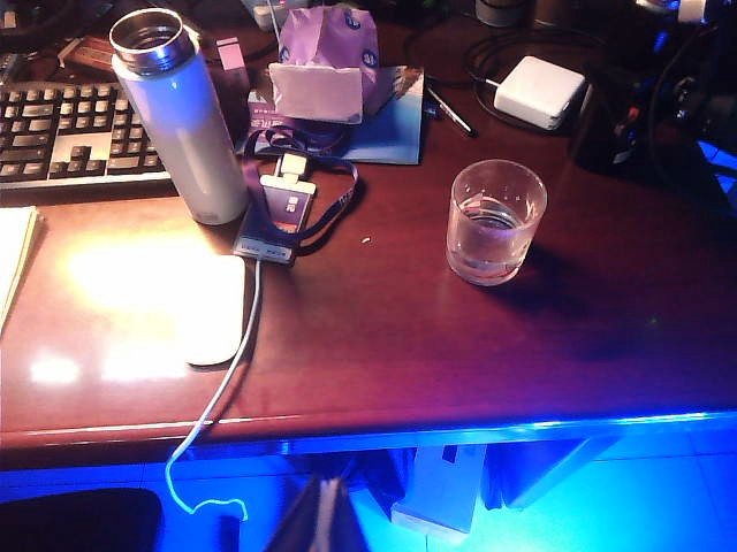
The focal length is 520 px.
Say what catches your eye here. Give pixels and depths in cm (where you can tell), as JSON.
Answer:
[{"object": "glass cup", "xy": [494, 222]}, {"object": "keyboard", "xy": [69, 133], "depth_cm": 57.9}, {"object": "white slim bottle", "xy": [177, 125], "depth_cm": 42.6}, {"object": "white mouse", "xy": [214, 309], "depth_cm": 48.3}]

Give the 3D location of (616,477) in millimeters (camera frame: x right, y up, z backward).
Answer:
(579, -488, -1278)

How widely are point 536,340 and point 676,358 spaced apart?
0.393ft

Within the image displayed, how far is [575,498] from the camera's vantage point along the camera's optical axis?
1.255m

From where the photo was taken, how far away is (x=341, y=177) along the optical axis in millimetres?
571

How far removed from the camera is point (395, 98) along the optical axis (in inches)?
24.27

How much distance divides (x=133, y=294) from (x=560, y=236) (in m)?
0.422

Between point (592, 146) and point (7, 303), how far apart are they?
595 millimetres

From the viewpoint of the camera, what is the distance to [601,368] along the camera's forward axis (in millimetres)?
454

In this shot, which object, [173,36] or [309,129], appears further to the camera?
[309,129]

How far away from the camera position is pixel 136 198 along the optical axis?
56.6 cm

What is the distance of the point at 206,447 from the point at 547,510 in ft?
3.456

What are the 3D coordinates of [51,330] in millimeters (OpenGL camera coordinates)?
(-302, -49, -485)

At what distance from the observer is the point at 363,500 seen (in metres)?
1.270

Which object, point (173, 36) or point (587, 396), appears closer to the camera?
point (173, 36)

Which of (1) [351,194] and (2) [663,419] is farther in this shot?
(1) [351,194]

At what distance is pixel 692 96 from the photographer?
435 millimetres

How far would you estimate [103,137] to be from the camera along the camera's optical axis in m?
0.576
